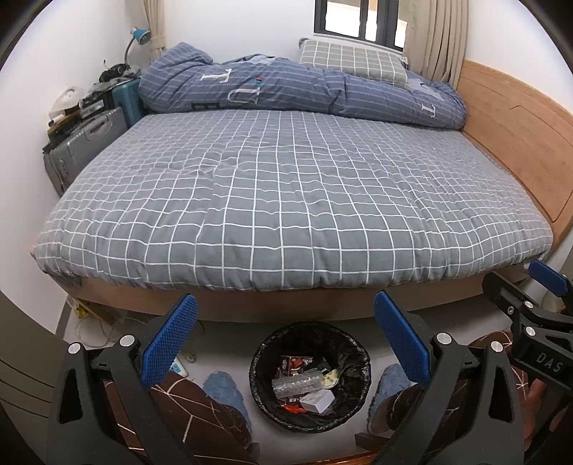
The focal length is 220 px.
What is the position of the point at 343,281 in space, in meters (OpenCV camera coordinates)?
(0.098, 0.076, 0.350)

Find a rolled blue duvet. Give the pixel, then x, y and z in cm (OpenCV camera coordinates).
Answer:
(294, 89), at (4.4, -64.6, 82.9)

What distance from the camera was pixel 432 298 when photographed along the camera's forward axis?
0.487 meters

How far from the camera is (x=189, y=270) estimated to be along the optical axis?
0.337 meters

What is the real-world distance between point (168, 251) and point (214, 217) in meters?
0.101

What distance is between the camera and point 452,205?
1.497ft

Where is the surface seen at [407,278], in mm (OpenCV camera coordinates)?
(231, 82, 362)

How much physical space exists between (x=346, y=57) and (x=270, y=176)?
3.390 feet

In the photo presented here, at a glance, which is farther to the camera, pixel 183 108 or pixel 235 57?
pixel 235 57

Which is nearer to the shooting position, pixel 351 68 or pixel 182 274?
pixel 182 274

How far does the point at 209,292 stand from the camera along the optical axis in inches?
15.63

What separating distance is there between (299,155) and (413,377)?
572mm

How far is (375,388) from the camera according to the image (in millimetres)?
584

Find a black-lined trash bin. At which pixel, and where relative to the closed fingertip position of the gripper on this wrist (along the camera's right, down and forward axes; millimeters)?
[260,361], offset (-57, 266, 329)

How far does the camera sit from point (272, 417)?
35.2 cm

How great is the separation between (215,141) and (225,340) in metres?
0.683

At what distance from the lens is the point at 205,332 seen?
0.725 m

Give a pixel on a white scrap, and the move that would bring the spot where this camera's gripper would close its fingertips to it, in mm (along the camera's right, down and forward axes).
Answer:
[319,401], offset (96, 421, 343)

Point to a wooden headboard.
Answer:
[519,143]

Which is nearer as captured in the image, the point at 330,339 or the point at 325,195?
the point at 325,195

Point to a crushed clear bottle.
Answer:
[297, 385]

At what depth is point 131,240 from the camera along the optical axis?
1.096 feet

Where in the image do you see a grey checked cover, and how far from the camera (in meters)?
(287, 200), 0.423 meters
